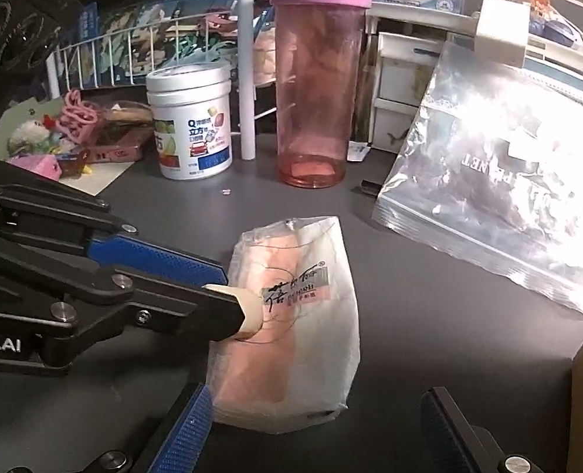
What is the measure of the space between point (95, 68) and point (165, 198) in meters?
0.261

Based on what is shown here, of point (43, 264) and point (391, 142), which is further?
point (391, 142)

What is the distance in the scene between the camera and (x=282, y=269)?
177mm

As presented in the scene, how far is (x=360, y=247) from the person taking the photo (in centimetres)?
22.3

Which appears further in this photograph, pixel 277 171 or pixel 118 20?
pixel 118 20

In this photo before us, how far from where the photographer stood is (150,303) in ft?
0.352

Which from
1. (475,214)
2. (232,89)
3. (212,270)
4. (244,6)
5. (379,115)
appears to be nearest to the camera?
(212,270)

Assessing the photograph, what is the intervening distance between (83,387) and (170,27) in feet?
1.187

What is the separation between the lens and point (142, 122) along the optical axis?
0.377 m

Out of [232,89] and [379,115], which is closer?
[232,89]

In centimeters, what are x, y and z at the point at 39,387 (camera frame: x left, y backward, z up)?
(12.7, -13.5, -6.7)

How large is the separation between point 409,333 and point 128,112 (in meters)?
0.366

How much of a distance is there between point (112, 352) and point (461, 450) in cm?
15.6

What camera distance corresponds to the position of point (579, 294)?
181 millimetres

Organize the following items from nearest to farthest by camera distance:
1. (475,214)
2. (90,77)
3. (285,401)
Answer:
(285,401) < (475,214) < (90,77)

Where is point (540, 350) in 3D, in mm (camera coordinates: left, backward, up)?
(-133, -152, -56)

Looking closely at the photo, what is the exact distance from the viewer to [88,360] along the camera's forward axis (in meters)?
0.150

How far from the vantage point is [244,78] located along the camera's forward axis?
0.289 metres

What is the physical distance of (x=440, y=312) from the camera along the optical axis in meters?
0.177

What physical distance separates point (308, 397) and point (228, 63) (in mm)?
274

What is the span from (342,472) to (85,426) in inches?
4.34

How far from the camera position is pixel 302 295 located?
0.520 feet

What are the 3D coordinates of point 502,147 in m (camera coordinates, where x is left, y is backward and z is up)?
(-0.152, -0.228, 0.071)
